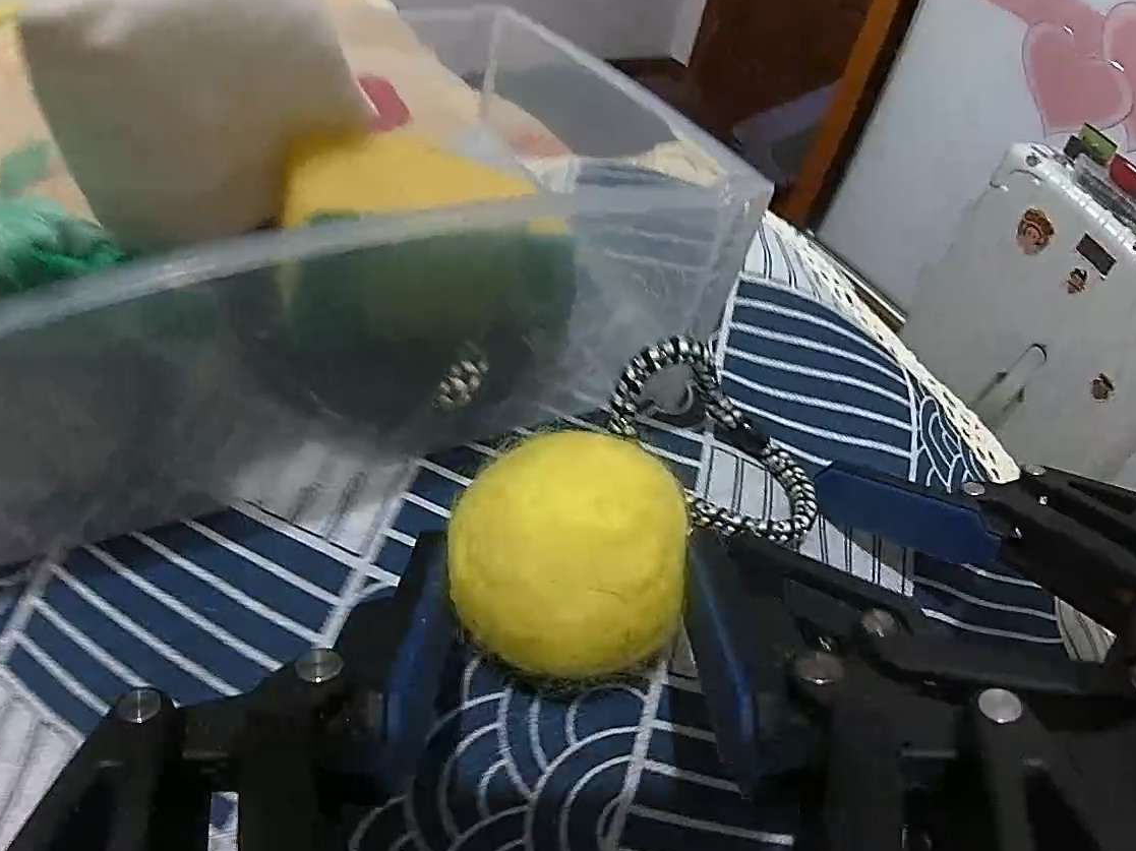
Q1. Suppose the left side of the image were blacked out. Would the part of the white suitcase located at x=1054, y=318 be hidden?
a: yes
b: no
A1. b

Q2. Between the white suitcase located at x=1054, y=318 and the image centre, which has the smaller pixel x-coordinate, the object or the centre?
a: the object
b: the centre
A2. b

